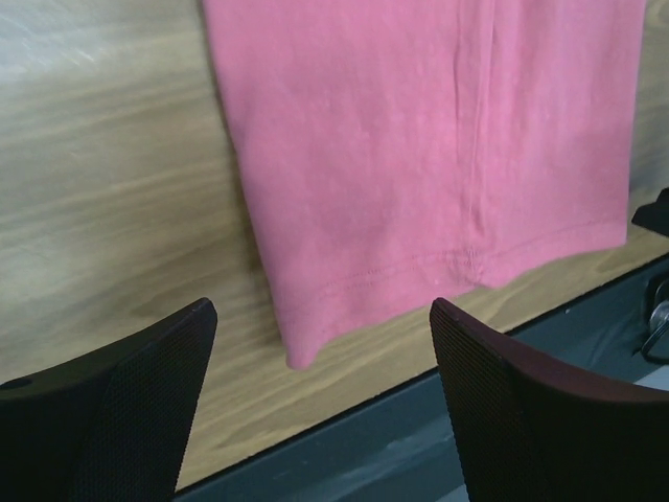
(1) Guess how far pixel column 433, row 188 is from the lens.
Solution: 223 mm.
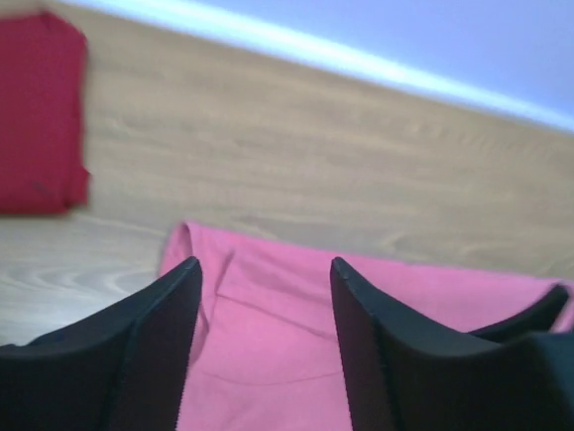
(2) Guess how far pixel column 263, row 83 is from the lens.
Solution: 482 mm.
